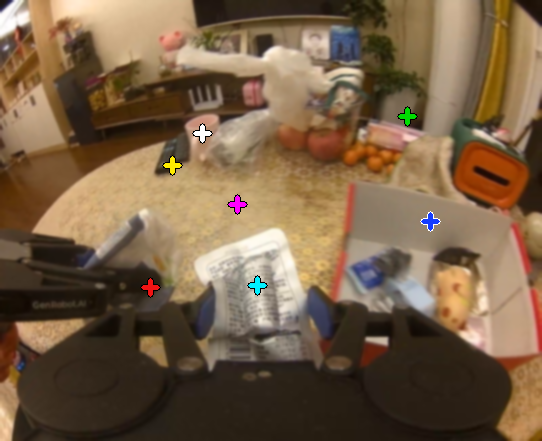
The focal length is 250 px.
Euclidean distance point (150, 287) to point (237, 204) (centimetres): 32.5
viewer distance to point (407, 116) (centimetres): 137.3
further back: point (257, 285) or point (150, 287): point (150, 287)
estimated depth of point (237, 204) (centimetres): 47.3
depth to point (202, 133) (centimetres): 53.1
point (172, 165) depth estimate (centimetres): 59.9
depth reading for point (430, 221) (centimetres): 31.0
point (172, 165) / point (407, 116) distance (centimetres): 154.2
